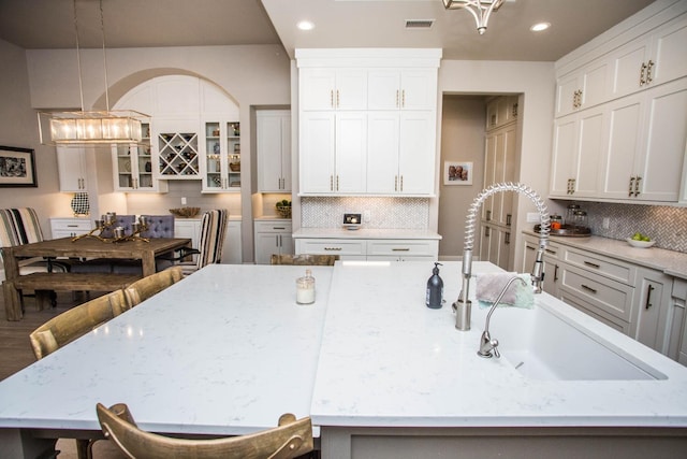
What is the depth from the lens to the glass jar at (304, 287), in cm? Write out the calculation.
Opposite edges: (307, 269), (307, 305)
Physical span across the line of sight ≈ 16.8 cm
Span in the image = 305 − 269 = 36 px
Focal length ≈ 340 px
Distance from the camera = focal length × physical span / span in the image = 340 × 16.8 / 36 = 158.7 cm
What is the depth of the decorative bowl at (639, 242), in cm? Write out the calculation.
Opposite edges: (626, 241), (654, 244)
Physical span across the line of sight ≈ 24.0 cm
Span in the image = √((654 − 626)² + (244 − 241)²) = 28 px
Distance from the camera = focal length × physical span / span in the image = 340 × 24.0 / 28 = 291.4 cm
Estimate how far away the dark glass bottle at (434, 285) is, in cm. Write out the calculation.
Opposite edges: (435, 262), (434, 309)
Physical span across the line of sight ≈ 19.6 cm
Span in the image = √((435 − 434)² + (309 − 262)²) = 47 px
Distance from the camera = focal length × physical span / span in the image = 340 × 19.6 / 47 = 141.8 cm
